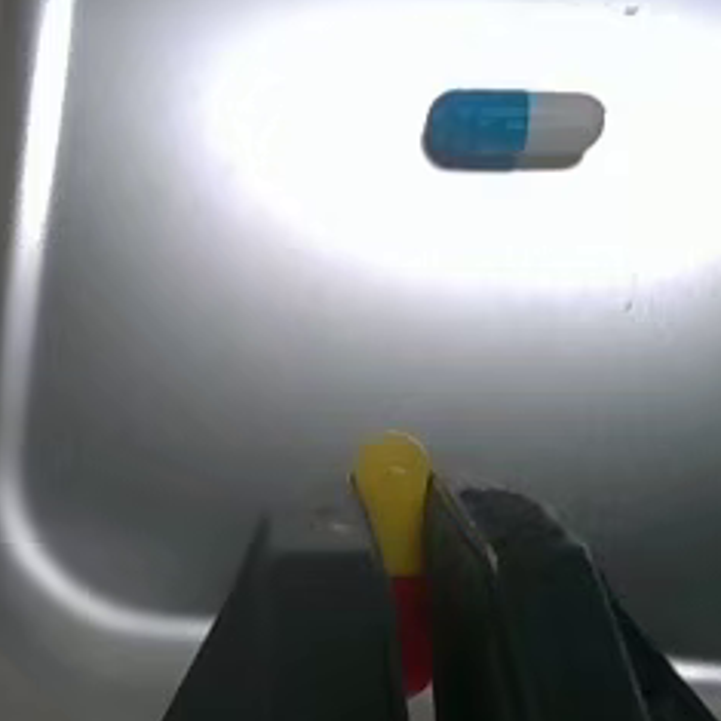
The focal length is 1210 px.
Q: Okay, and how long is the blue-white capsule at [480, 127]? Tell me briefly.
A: Around 2 centimetres, longest side.
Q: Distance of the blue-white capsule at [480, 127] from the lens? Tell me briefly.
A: 14 centimetres, roughly.
